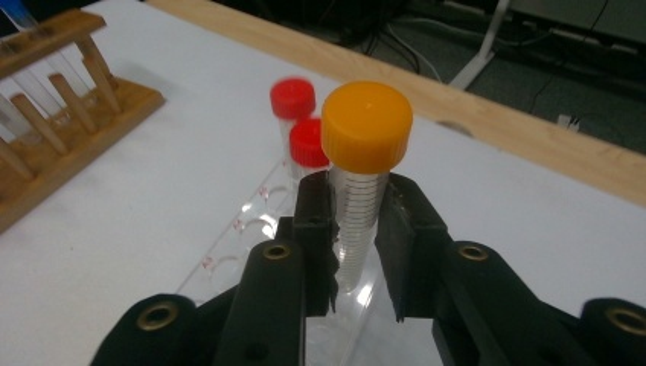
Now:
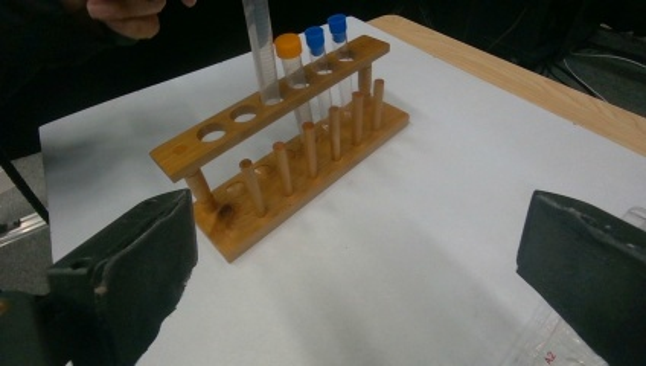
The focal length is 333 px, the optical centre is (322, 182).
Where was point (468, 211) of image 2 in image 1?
[212, 178]
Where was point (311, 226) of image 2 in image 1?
[31, 235]
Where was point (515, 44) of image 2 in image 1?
[343, 15]
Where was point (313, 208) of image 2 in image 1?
[37, 214]
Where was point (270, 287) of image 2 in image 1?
out of view
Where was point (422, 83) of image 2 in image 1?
[188, 57]
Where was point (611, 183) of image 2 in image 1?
hidden
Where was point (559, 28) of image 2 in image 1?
out of view
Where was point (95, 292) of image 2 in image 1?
on the gripper
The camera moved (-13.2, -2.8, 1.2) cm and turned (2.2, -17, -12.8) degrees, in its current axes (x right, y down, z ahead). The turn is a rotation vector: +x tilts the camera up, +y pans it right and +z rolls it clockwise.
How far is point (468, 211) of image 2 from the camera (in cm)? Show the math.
Match in image 1: (212, 178)
Lens distortion: small
Corrected for the turn = (212, 178) rotated by (-2.2, 17, 12.8) degrees = (316, 178)
Parallax in x = 316 - 468 = -152 px
Pixels from centre = 316 - 322 = -6 px
Depth = (focal length · move right - pixels from centre · move ahead) / parallax = (333 · (-13.2) - (-6) · 1.2) / (-152) = (-4395.6 - (-7.2)) / (-152) = -4388.4 / (-152) = 28.9 cm
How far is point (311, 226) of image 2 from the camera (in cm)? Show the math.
Match in image 1: (31, 235)
Lens distortion: small
Corrected for the turn = (31, 235) rotated by (-2.2, 17, 12.8) degrees = (167, 193)
Parallax in x = 167 - 311 = -144 px
Pixels from centre = 167 - 322 = -155 px
Depth = (focal length · move right - pixels from centre · move ahead) / parallax = (333 · (-13.2) - (-155) · 1.2) / (-144) = (-4395.6 - (-186)) / (-144) = -4209.6 / (-144) = 29.2 cm
